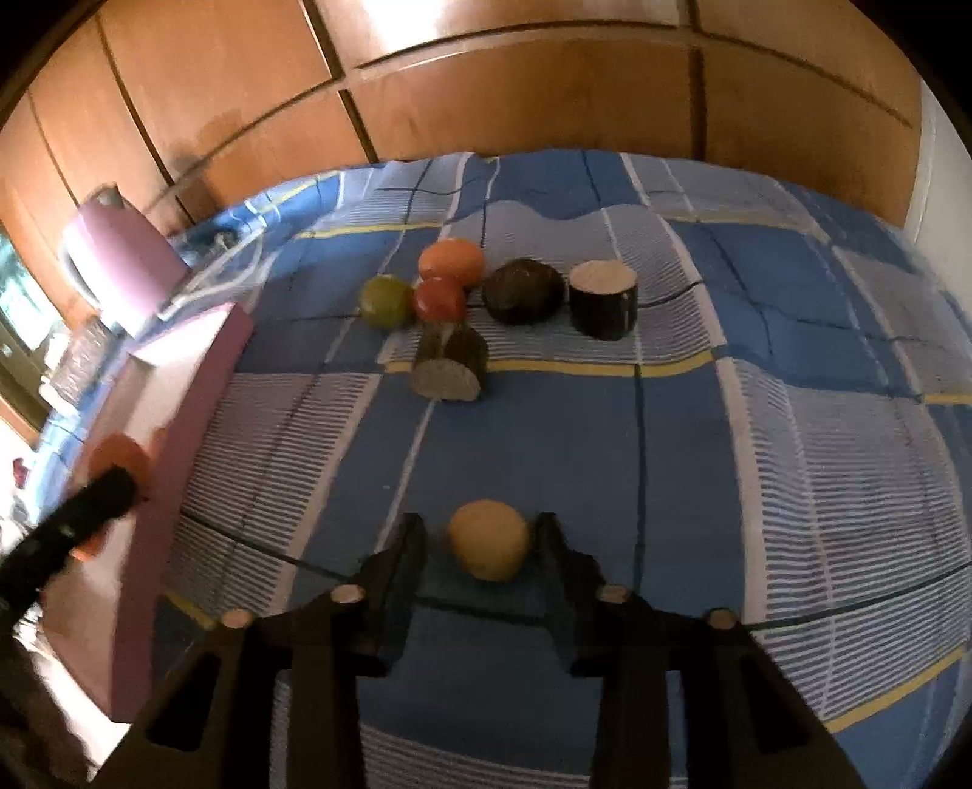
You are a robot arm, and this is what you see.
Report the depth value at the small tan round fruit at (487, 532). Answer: approximately 10.5 cm
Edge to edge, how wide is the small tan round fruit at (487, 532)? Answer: approximately 2.5 cm
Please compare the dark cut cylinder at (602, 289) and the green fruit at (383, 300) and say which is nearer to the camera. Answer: the dark cut cylinder
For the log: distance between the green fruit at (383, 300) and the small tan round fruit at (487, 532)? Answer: approximately 14.3 cm
